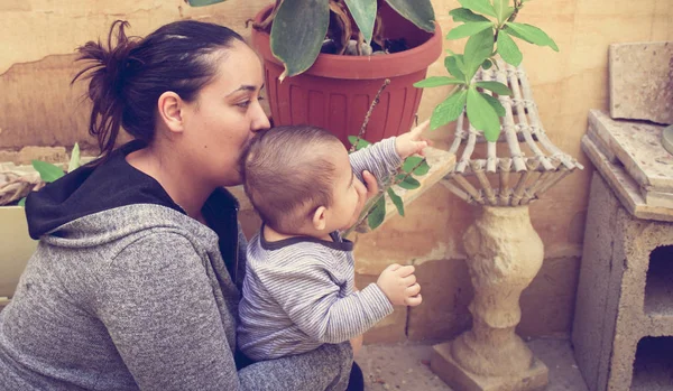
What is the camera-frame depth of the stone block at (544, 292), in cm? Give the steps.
Opposite edges: (553, 258), (542, 336)
Physical size across the view ≈ 27.1 cm
Apparent size = √((553 − 542)² + (336 − 258)²) = 79 px
Focal length ≈ 770 px
Distance from the camera = focal length × physical size / apparent size = 770 × 27.1 / 79 = 264.1 cm
